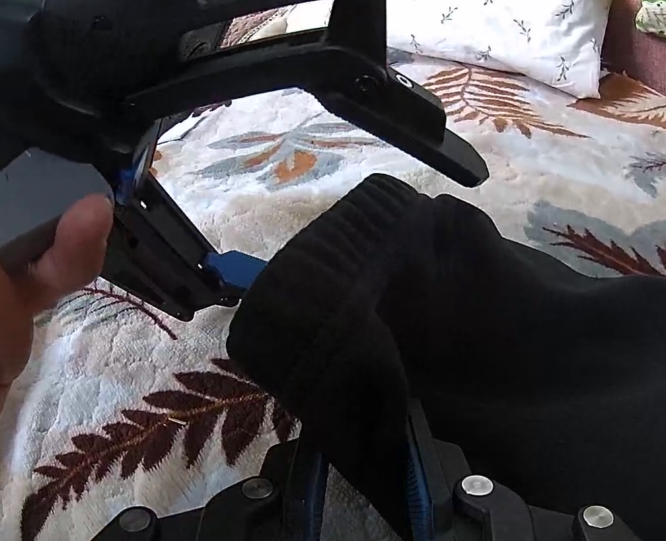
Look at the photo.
(1) In this picture, how far from the camera is the surface at (183,452) (centimetres)? No need to be exact.
Solution: 13 centimeters.
(2) I wonder if the surface at (234,65) is further away from the camera than the surface at (211,232).
Solution: No.
(3) Measured from the camera, is the surface at (75,304) farther than the surface at (460,478)?
Solution: Yes.
(4) depth from camera for the surface at (307,298)
Measure in centimetres. No need to be exact.
Solution: 11 centimeters.
(5) I want to know how far the surface at (429,436) is from the camera. Measure in centimetres. No need to be exact.
Solution: 9 centimeters.
